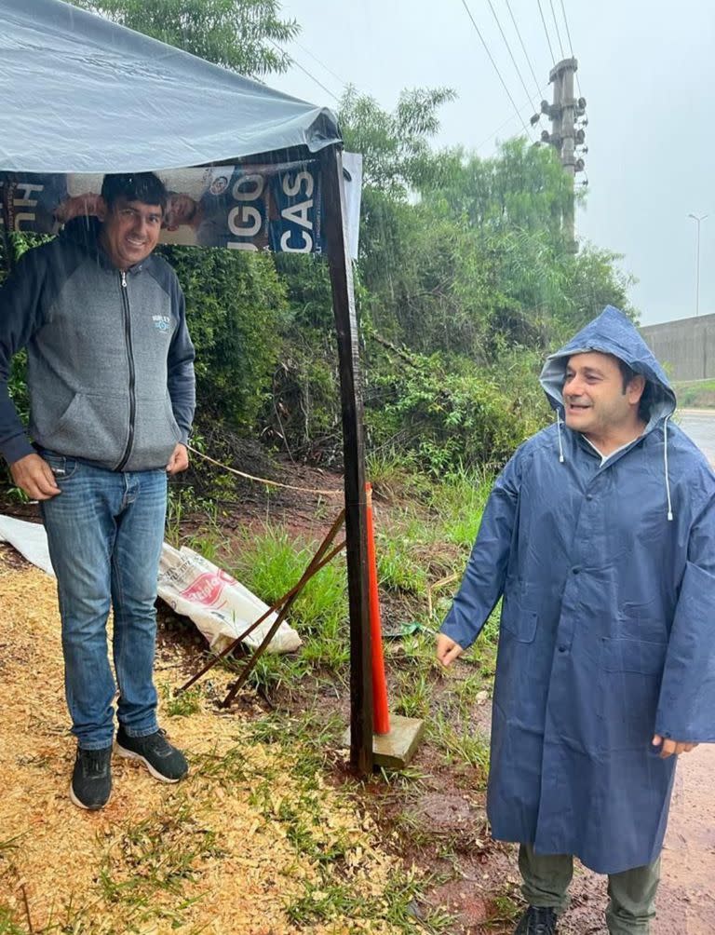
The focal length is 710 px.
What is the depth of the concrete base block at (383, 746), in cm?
294.7
